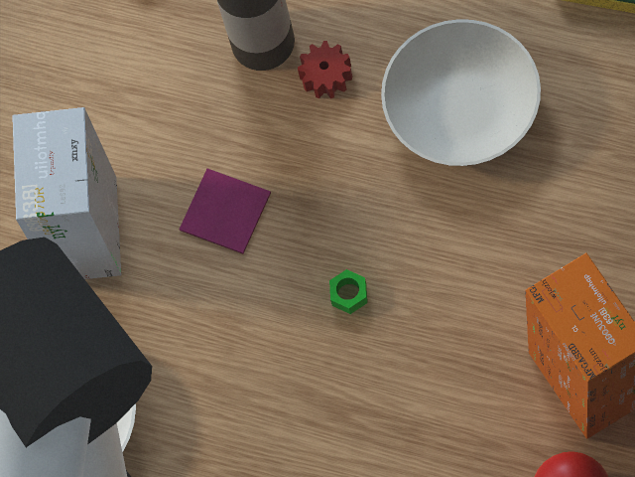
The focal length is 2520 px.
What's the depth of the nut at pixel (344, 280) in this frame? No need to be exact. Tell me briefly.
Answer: 226 centimeters from the camera.
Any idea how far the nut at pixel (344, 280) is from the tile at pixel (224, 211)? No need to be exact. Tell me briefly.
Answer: It comes to 13 centimeters.
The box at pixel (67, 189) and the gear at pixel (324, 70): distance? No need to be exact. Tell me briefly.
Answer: Estimated: 30 centimeters.
